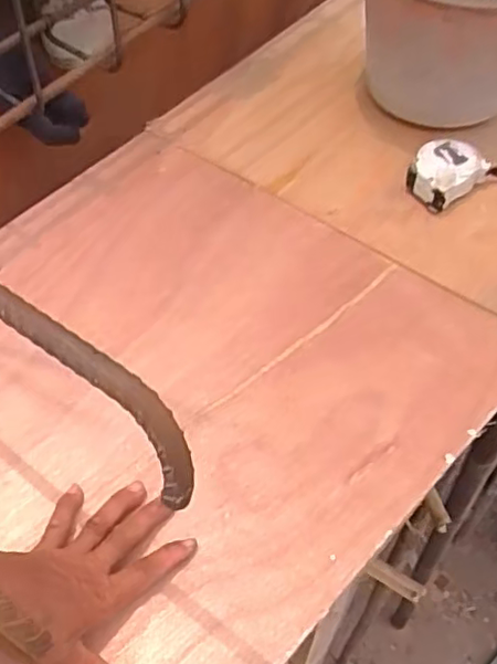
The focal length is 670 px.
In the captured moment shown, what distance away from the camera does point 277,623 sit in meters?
0.455

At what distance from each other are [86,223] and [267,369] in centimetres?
27.8

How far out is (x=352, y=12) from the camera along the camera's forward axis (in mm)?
1005

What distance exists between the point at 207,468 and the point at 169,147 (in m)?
0.431

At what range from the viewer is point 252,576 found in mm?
480

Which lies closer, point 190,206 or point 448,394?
point 448,394

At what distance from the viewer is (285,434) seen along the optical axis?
21.91 inches

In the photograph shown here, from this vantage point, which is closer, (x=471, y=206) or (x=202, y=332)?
(x=202, y=332)

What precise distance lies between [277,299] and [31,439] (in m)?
0.266

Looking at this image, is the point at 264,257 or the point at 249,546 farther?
the point at 264,257

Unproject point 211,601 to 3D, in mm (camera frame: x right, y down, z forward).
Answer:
(-27, 198, 467)

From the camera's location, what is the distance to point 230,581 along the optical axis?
47.8 cm

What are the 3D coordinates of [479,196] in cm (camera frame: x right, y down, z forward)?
(23.9, -13.6, 76.4)

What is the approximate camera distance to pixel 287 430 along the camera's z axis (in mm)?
559

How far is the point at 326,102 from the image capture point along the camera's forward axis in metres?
0.878

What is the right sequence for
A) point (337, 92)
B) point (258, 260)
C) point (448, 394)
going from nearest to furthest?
point (448, 394) < point (258, 260) < point (337, 92)

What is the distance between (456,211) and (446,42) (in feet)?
0.524

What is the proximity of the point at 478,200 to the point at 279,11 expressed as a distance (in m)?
0.583

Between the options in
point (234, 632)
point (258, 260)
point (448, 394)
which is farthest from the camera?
point (258, 260)

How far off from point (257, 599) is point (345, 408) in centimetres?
18.5

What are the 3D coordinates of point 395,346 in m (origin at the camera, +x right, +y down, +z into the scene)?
(0.132, 0.017, 0.631)

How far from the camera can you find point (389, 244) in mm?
724

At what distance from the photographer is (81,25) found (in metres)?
0.952
